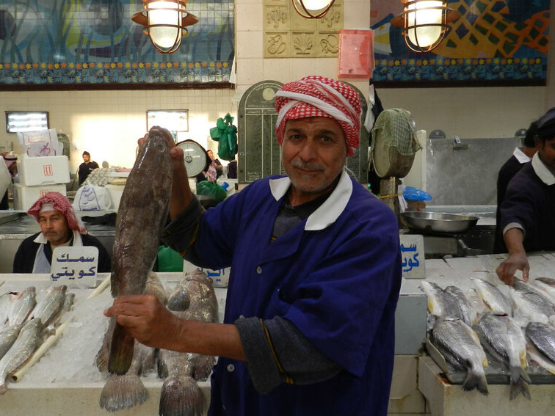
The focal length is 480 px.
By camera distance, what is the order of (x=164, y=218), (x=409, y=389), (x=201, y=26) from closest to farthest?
(x=164, y=218), (x=409, y=389), (x=201, y=26)

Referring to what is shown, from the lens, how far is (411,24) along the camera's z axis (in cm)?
484

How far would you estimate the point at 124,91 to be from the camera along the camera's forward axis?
1212 centimetres

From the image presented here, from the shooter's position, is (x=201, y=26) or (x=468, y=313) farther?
(x=201, y=26)

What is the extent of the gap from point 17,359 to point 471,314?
1975 mm

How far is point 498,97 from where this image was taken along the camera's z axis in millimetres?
12772

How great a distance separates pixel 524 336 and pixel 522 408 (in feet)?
1.11

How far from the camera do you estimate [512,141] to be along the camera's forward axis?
6.97 meters

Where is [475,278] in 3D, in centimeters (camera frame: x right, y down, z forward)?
(116, 41, 294)

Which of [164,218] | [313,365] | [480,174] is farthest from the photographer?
[480,174]

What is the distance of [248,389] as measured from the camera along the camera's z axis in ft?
4.75

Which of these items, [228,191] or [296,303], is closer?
[296,303]

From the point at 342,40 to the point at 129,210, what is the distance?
153 inches

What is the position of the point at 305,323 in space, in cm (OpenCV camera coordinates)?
(6, 28, 117)

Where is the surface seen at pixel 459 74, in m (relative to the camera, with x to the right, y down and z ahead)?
(4.64, -3.44, 12.66)

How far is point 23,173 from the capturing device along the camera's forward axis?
5.72 meters

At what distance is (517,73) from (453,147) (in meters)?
7.14

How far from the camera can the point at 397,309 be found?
2.05m

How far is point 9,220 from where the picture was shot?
15.9 ft

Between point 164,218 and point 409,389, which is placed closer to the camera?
point 164,218

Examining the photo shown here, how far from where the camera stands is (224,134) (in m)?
5.04

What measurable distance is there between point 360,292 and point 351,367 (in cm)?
18

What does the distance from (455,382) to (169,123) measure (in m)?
11.4
